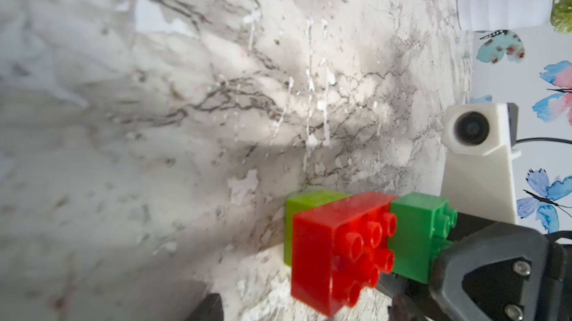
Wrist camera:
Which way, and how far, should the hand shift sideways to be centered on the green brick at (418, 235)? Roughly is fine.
Right 5 cm.

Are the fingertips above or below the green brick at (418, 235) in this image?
Below.

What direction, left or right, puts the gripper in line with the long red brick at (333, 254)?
Right.

